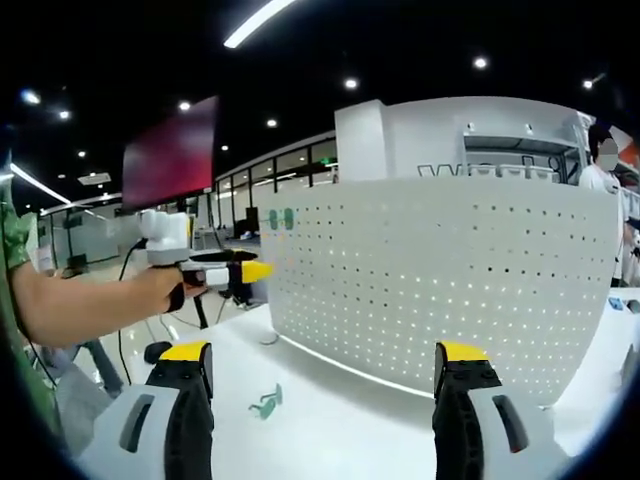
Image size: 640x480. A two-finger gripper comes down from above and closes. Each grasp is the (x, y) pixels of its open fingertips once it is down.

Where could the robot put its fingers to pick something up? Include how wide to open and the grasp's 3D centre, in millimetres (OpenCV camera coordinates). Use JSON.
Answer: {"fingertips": [[258, 403], [280, 415]], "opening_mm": 52, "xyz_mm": [-96, 286, 283]}

